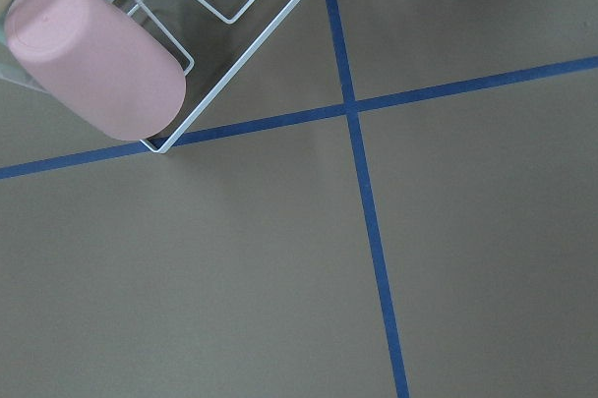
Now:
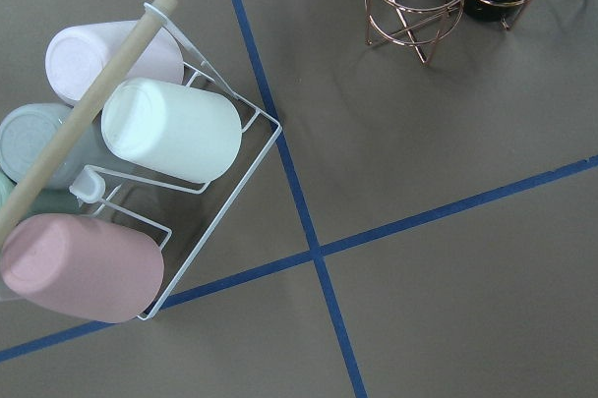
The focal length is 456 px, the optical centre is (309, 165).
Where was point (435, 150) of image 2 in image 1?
[501, 11]
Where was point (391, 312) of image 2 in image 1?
[423, 180]
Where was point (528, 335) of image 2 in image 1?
[565, 221]
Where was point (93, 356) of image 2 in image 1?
[98, 185]
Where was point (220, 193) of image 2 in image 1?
[252, 28]
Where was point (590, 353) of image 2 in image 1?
out of view
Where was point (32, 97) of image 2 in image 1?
out of view
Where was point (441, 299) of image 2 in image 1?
[479, 172]
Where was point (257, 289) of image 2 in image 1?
[280, 137]
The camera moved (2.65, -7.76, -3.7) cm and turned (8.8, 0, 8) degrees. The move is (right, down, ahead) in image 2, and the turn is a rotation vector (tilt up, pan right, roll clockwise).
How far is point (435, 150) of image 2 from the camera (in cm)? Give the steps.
In image 1: (501, 11)
Lens distortion: small
Without the rotation = (501, 11) rotated by (-8.8, 0, -8) degrees = (475, 62)
Parallax in y = 62 - 150 = -88 px
Pixels from centre = 62 - 165 = -103 px
Depth = (focal length · move down - pixels from centre · move ahead) / parallax = (456 · (-7.76) - (-103) · (-3.7)) / (-88) = (-3538.56 - 381.1) / (-88) = -3919.66 / (-88) = 44.5 cm
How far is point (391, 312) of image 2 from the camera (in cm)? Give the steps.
In image 1: (423, 180)
Lens distortion: small
Without the rotation = (423, 180) rotated by (-8.8, 0, -8) degrees = (431, 234)
Parallax in y = 234 - 312 = -78 px
Pixels from centre = 234 - 165 = 69 px
Depth = (focal length · move down - pixels from centre · move ahead) / parallax = (456 · (-7.76) - 69 · (-3.7)) / (-78) = (-3538.56 - (-255.3)) / (-78) = -3283.26 / (-78) = 42.1 cm
